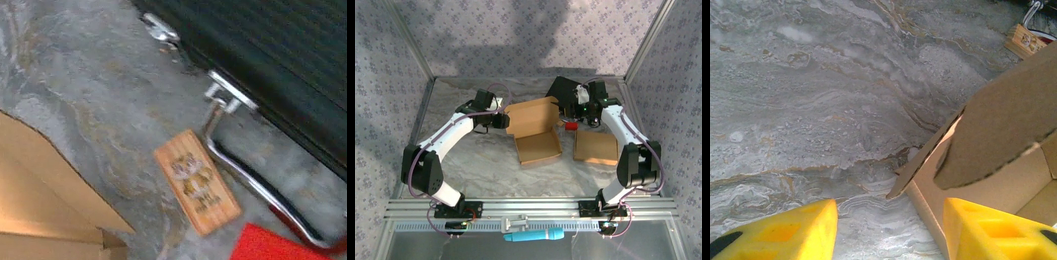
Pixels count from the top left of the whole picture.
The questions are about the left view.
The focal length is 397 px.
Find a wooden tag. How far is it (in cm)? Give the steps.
Pixel: (197, 182)
Opposite edges: (170, 140), (221, 225)
Apparent span = √((221 - 170)² + (225 - 140)²) = 99 px
Real span ≈ 6.0 cm
Depth = focal length · real span / apparent span = 397 · 6.0 / 99 = 24.1 cm
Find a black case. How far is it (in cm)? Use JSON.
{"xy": [330, 47], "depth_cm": 17.0}
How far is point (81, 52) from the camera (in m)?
0.296
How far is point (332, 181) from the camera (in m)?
0.220
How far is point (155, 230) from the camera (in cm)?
25.5
